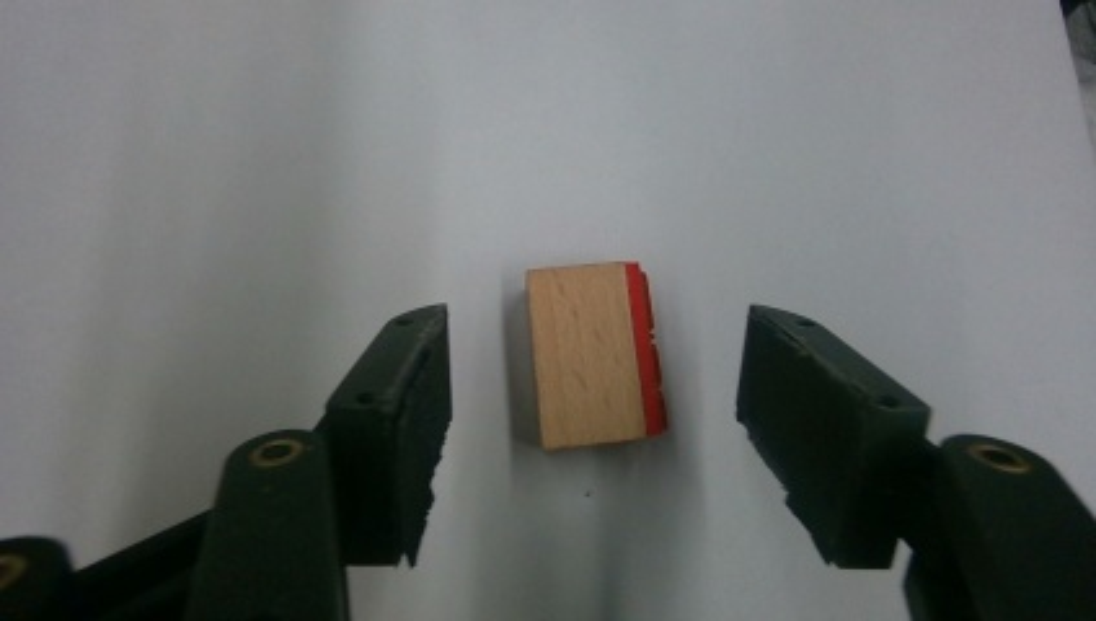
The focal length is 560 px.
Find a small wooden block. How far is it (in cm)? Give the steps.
Pixel: (590, 322)
Edge pixels: (588, 267), (604, 442)
Apparent size = sqrt((604 - 588)^2 + (442 - 267)^2) = 176 px
Real size ≈ 3.5 cm
Distance from the camera = focal length * real size / apparent size = 560 * 3.5 / 176 = 11.1 cm
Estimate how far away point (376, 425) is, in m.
0.065
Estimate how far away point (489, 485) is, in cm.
12.0
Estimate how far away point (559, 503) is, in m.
0.119
